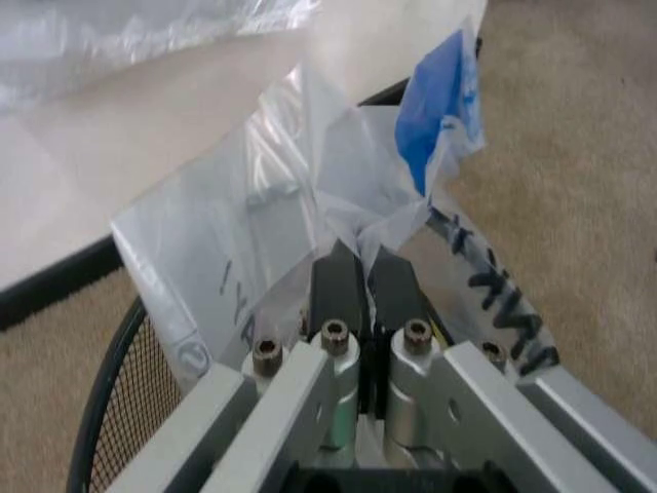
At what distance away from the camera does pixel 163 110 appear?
1.251 feet

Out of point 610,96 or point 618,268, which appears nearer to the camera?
point 618,268

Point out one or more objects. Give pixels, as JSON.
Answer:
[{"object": "bag", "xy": [257, 226]}]

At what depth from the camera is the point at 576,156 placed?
0.578 m

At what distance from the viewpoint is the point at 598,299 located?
1.543ft

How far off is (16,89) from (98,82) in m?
0.067

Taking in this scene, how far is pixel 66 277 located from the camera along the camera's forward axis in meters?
0.445

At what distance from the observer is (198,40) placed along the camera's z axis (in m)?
0.321

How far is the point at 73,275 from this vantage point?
0.450 meters

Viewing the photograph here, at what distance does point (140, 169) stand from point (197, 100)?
0.325 ft

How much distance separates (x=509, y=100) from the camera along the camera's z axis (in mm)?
636

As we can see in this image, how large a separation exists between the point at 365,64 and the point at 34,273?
1.641ft

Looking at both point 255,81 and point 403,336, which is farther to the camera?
point 255,81

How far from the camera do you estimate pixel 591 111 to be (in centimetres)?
62.1

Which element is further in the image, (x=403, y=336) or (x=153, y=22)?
(x=153, y=22)

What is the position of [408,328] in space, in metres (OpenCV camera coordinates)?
(0.021, 0.015, 0.087)

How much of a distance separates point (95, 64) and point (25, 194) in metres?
0.159

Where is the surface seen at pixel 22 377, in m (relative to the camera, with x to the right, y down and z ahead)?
(-0.394, 0.123, 0.425)
